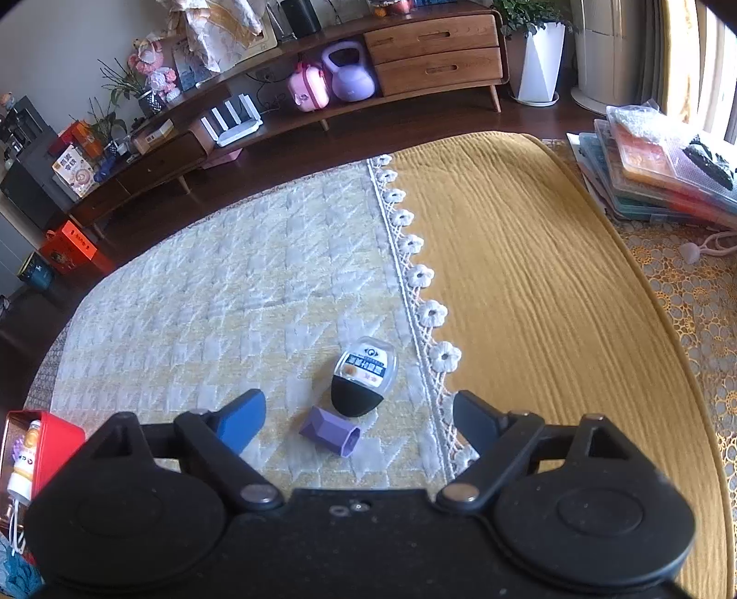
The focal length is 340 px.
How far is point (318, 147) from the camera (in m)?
1.383
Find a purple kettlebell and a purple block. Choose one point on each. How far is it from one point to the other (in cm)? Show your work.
Purple kettlebell: pixel (348, 74), depth ≈ 109.2 cm
Purple block: pixel (331, 433), depth ≈ 19.6 cm
Difference across the image ≈ 99.8 cm
Depth difference = 109.2 - 19.6 = 89.6 cm
Total distance = sqrt(difference across the image^2 + depth difference^2) = sqrt(99.8^2 + 89.6^2) = 134.1 cm
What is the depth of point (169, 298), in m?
0.343
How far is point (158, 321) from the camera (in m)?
0.329
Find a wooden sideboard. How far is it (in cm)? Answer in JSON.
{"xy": [433, 51], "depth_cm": 97.7}
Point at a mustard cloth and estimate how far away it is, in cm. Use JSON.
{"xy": [529, 300], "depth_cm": 21.9}
